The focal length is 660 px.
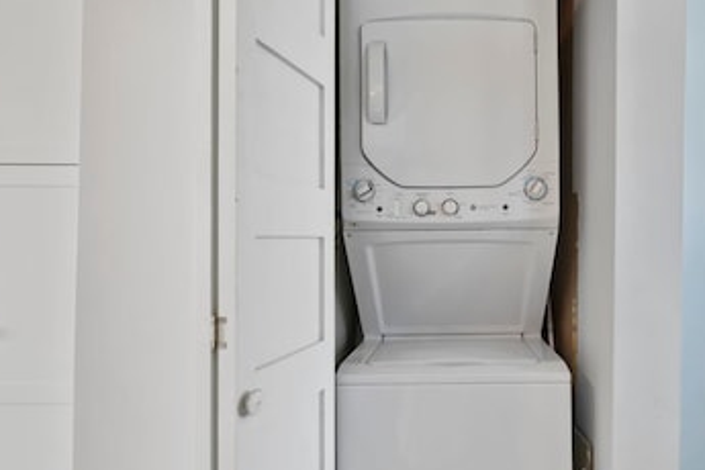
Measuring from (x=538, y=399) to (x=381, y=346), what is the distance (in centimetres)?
59

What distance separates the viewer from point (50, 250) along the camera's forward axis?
2095mm

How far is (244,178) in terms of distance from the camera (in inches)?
49.2

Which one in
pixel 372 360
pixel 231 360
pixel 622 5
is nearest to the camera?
pixel 231 360

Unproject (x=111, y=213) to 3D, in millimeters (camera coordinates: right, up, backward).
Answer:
(-415, 37, -1253)

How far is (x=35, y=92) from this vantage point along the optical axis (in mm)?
2118

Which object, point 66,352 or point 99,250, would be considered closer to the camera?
point 99,250

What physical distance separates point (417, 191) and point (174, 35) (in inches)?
37.1

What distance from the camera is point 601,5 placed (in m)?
1.73

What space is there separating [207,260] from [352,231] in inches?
34.1

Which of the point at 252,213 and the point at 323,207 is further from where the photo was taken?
the point at 323,207

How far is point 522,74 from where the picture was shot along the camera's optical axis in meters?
1.95

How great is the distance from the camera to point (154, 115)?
1.24 m

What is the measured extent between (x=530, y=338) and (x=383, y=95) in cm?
93

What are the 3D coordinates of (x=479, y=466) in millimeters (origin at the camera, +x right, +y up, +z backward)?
(343, -625, -1733)

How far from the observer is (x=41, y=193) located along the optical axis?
2.11m

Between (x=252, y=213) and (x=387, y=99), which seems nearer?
(x=252, y=213)

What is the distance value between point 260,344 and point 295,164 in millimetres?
424

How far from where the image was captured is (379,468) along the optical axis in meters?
1.78

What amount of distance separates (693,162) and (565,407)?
969 millimetres

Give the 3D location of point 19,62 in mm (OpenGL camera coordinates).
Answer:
(-946, 499, -2114)

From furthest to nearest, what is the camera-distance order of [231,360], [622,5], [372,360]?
[372,360], [622,5], [231,360]

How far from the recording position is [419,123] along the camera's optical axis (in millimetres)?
1997
